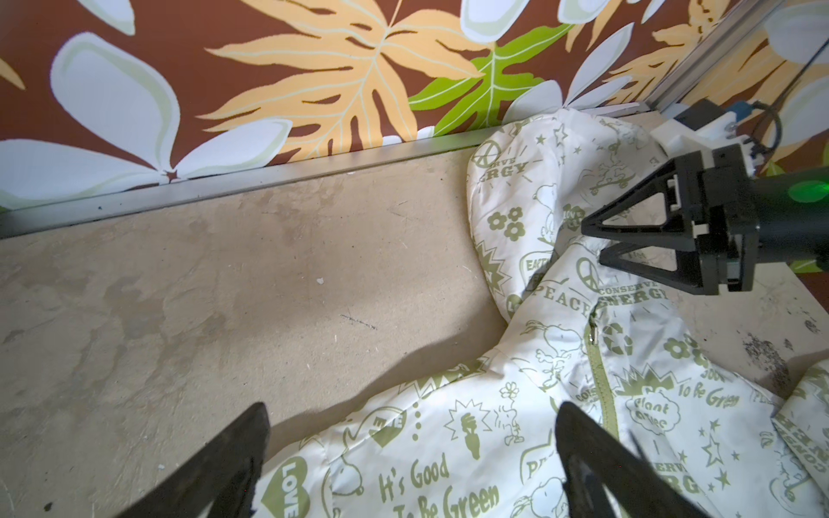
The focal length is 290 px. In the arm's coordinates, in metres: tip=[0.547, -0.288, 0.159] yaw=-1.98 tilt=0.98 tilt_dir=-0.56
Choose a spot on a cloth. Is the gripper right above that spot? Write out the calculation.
Cloth: pixel (444, 446)
Spot straight below the gripper: (374, 421)
Offset right in the image ≈ 0.049 m
Offset up in the image ≈ -0.015 m
Image right, in the arm's axes = (cos(yaw), sin(yaw)) = (cos(-1.98), sin(-1.98)) = (-0.398, -0.917)
Image up, in the arm's axes = (-sin(yaw), cos(yaw)) = (0.917, -0.398)
Move = offset right × image right + offset up × image up = 0.049 × (-0.398, -0.917) + (-0.015) × (0.917, -0.398) = (-0.033, -0.039) m
New position = tip + move = (0.547, -0.288) + (-0.033, -0.039) = (0.514, -0.327) m
Distance to move = √((-0.033)² + (-0.039)²) = 0.051 m
Lined up (within 0.02 m)? 0.051 ≥ 0.02, so no
